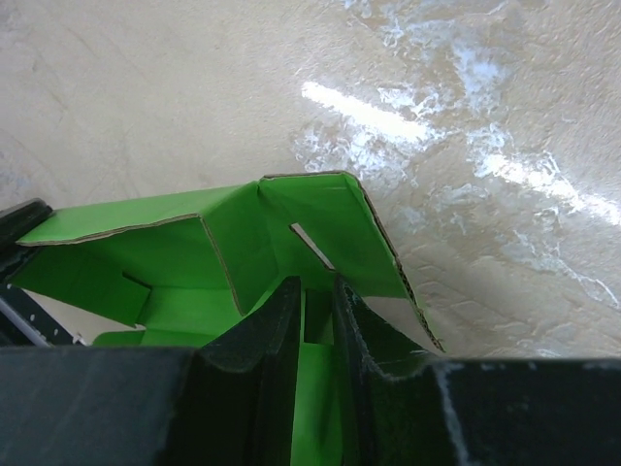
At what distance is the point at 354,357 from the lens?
0.075 meters

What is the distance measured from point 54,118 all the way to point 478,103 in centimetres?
27.4

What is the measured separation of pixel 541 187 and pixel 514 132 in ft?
0.079

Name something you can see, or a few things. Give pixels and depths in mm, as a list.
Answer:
- slotted wall (320, 218): 113 mm

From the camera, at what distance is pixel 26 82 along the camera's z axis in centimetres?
27.5

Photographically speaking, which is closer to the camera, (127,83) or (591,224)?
(591,224)

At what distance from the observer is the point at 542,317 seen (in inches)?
5.81

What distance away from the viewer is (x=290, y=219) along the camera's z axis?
11.6cm

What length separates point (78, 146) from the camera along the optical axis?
255 mm

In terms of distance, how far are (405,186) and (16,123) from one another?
0.963ft

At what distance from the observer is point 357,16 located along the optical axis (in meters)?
0.174

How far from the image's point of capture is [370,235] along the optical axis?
0.378 ft

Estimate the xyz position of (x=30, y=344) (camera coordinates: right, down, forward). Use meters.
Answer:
(-0.228, 0.083, 0.299)

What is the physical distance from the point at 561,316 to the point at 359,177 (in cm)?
9.9

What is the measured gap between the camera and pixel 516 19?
14.8 cm

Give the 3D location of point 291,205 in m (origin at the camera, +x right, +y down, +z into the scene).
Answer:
(-0.008, -0.010, 0.110)

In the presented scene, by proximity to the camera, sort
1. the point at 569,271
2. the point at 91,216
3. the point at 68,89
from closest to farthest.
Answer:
1. the point at 91,216
2. the point at 569,271
3. the point at 68,89

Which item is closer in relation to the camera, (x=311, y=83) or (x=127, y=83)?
(x=311, y=83)
